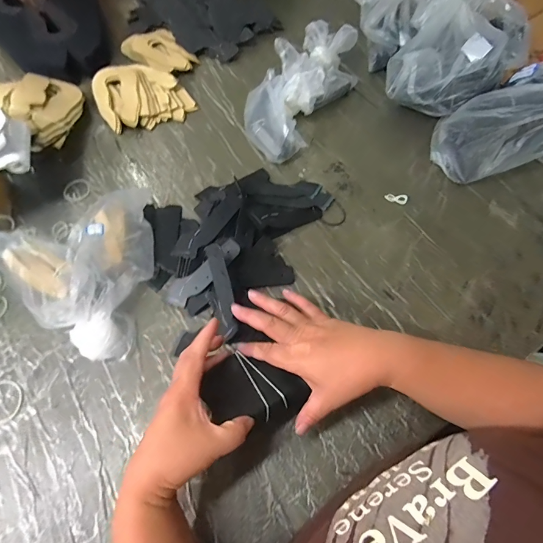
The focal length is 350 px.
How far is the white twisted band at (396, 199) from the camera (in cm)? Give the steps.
Endpoints: (384, 198), (408, 199)
Physical size ≈ 3.8 cm
Size in the image = √((408 - 384)² + (199 - 198)²) = 24 px
Depth = focal length × physical size / size in the image = 350 × 3.8 / 24 = 55.4 cm
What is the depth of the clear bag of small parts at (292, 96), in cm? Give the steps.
Endpoints: (351, 25), (253, 144)
Physical size ≈ 27.7 cm
Size in the image = √((351 - 253)² + (144 - 25)²) = 154 px
Depth = focal length × physical size / size in the image = 350 × 27.7 / 154 = 63.0 cm
